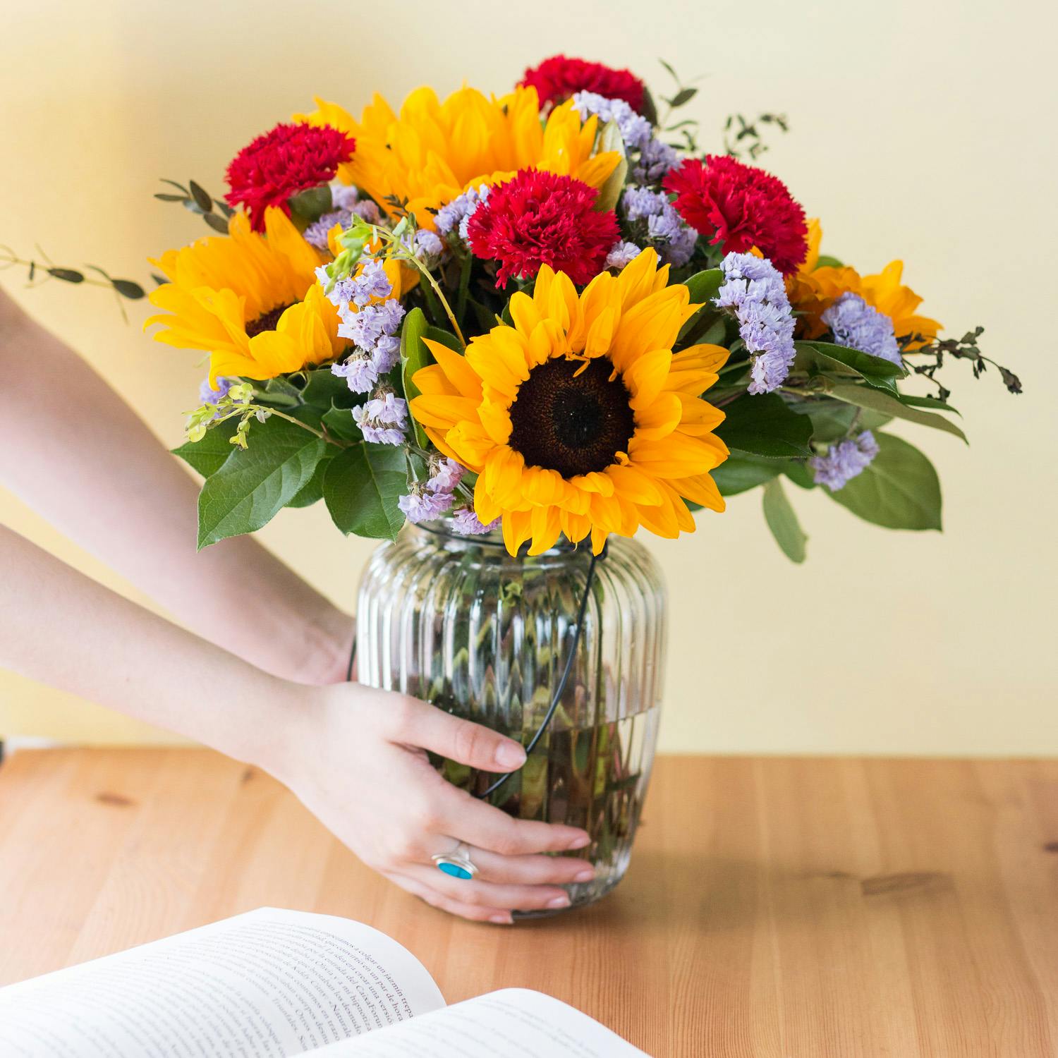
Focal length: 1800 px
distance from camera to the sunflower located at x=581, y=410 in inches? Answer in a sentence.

That's 30.1 inches.

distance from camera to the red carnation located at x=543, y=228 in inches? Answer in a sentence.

That's 29.5 inches.

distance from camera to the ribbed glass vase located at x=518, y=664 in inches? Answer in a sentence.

That's 34.3 inches.

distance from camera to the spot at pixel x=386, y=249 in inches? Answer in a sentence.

That's 30.3 inches.

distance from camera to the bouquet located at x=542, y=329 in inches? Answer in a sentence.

That's 29.3 inches.

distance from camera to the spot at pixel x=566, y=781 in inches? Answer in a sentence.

That's 35.1 inches.

